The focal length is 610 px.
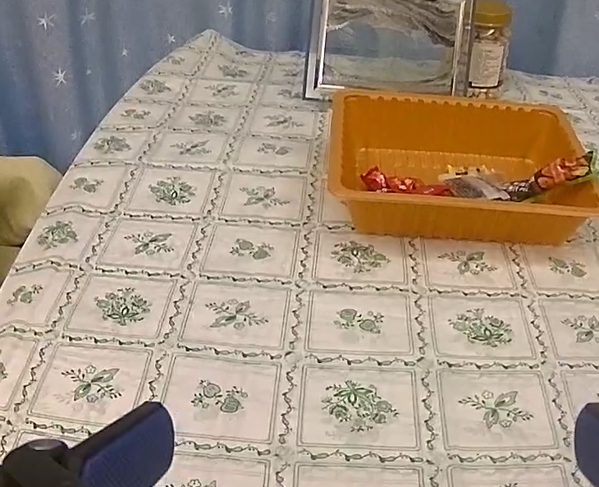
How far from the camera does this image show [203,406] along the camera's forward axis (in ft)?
1.40

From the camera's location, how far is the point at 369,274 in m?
0.55

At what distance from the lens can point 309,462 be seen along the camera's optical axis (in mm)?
389

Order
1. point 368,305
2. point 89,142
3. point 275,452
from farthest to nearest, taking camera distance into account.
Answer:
point 89,142 > point 368,305 > point 275,452

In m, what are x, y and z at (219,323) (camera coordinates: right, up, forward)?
(-0.066, -0.064, 0.493)

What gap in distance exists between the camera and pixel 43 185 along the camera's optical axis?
3.471 ft

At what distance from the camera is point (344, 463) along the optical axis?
388mm

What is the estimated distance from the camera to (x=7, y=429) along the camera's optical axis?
40.0 cm

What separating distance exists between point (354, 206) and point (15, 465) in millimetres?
487

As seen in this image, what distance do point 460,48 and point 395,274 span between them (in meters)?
0.39

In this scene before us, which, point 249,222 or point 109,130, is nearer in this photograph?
point 249,222

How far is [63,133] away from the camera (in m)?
1.15

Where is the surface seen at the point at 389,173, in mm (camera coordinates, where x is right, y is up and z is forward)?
(98, 78, 671)

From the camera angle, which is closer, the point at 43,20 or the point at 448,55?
the point at 448,55

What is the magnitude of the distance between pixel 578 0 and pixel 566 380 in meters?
0.77

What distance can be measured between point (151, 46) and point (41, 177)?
310 millimetres

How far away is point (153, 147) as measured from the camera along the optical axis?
718mm

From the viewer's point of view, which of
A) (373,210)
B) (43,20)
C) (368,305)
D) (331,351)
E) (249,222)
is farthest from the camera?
(43,20)

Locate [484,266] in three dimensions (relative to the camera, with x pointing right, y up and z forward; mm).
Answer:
(172, -21, 555)

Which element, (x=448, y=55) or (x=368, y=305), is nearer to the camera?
(x=368, y=305)

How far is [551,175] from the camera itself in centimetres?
58.0

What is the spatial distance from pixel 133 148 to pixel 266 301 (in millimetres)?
312

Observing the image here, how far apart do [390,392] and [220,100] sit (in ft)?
1.72
